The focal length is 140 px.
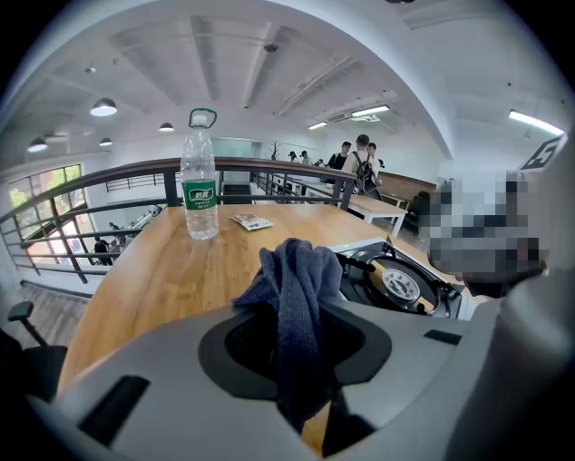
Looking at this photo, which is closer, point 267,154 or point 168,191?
point 168,191

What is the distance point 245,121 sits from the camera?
4.165 metres

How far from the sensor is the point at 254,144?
490.9 centimetres

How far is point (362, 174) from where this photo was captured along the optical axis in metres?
1.686

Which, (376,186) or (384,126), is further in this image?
(384,126)

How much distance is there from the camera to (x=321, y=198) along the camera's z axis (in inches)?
39.29

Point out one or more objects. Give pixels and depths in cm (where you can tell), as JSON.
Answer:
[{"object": "cloth", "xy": [297, 307], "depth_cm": 7.1}, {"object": "water bottle", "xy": [199, 181]}, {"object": "stove", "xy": [396, 281], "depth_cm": 18.0}, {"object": "small packet", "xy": [250, 221], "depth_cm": 44.1}]

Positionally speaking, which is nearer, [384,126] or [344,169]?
[344,169]

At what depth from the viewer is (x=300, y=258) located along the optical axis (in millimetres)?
96

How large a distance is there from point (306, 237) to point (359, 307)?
368 mm

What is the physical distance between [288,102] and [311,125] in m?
1.731

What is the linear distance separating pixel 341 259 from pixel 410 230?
4.237 metres

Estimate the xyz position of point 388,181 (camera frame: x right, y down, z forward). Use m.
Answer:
(3.121, -1.502, 3.541)

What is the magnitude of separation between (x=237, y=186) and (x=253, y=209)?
5.085 meters

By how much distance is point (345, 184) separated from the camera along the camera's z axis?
1.047 metres

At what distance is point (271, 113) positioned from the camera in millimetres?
4292

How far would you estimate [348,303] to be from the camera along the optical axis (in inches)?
3.27

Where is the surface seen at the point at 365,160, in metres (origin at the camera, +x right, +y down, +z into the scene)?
(1.089, -0.979, 1.630)
